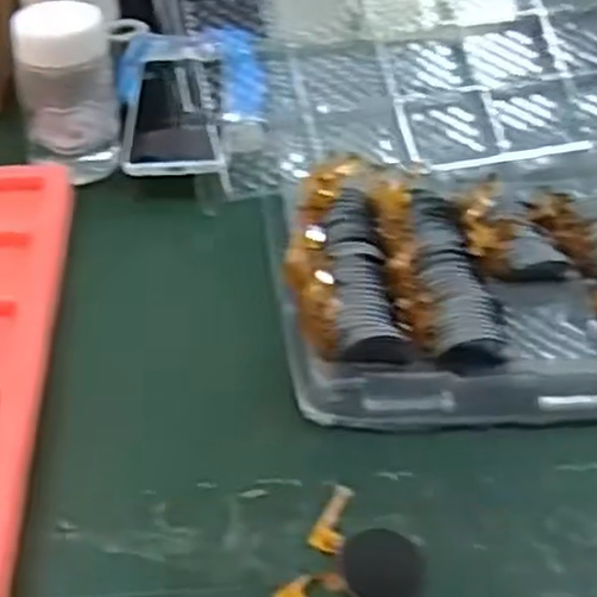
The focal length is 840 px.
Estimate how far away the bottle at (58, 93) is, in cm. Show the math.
Endpoints: (53, 0), (76, 187)
Physical size ≈ 14.6 cm
Size in the image = sqrt((76 - 53)^2 + (187 - 0)^2) = 188 px
Distance = focal length * physical size / size in the image = 840 * 14.6 / 188 = 65.2 cm
